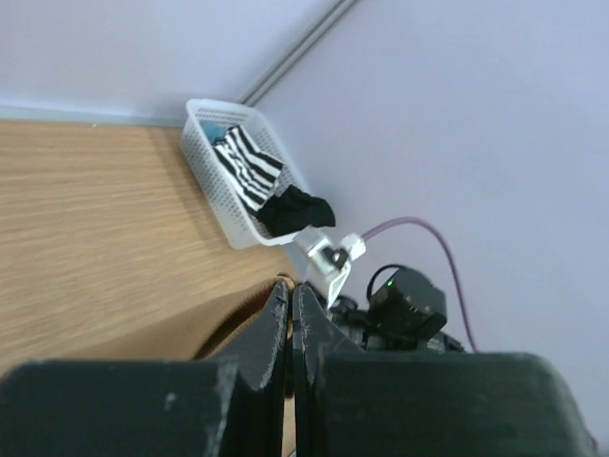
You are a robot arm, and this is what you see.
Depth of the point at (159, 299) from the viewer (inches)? 26.5 in
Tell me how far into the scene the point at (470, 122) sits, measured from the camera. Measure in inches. 30.4 in
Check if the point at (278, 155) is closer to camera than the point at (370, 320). nope
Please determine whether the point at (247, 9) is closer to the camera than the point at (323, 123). yep
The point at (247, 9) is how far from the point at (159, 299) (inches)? 21.4 in
